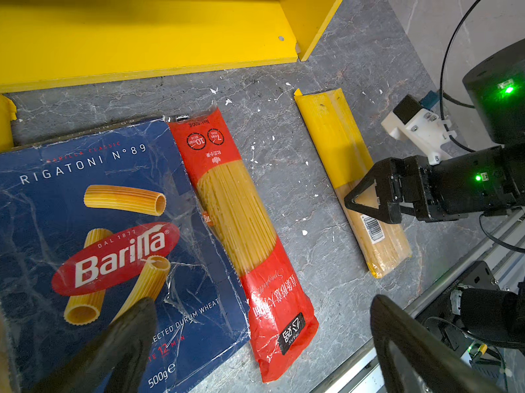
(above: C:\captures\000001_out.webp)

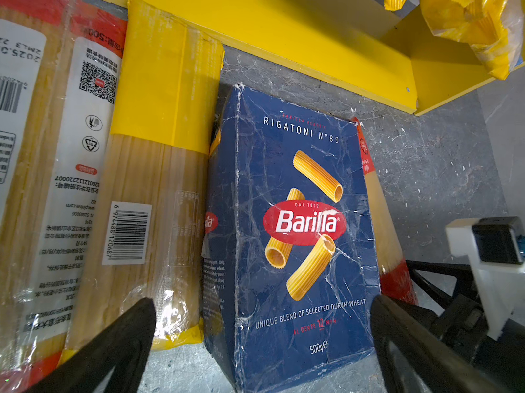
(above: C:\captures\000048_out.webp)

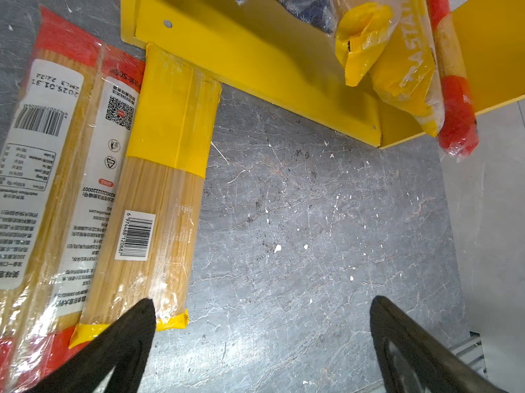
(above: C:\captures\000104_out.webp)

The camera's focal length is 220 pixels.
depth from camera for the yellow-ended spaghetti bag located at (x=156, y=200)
8.2 inches
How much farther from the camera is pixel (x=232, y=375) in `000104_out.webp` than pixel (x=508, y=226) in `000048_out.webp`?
3.3 inches
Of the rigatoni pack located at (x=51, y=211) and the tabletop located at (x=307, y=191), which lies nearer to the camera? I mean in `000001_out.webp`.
the rigatoni pack
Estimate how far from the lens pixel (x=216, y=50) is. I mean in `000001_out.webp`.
12.3 inches
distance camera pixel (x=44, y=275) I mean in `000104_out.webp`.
6.3 inches
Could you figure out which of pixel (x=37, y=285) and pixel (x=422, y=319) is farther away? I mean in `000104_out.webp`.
pixel (x=422, y=319)
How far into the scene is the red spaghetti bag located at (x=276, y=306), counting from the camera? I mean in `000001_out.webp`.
9.0 inches
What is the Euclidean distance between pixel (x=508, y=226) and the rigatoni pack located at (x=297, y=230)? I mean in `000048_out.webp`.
6.4 inches
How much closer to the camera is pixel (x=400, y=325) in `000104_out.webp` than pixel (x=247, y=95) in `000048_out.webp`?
3.6 inches
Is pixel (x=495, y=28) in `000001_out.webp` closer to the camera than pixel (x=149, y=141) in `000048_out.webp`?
no
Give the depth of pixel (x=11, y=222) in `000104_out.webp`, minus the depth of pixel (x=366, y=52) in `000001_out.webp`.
-11.5 inches
